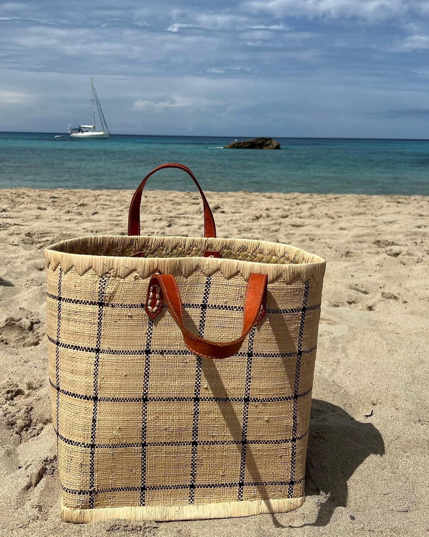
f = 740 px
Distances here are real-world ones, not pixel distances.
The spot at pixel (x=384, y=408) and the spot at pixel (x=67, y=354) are 60.3 centimetres apart.
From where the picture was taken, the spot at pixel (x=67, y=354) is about 101.4 centimetres away.
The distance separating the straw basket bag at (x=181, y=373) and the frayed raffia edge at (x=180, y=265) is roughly 14.6 centimetres.
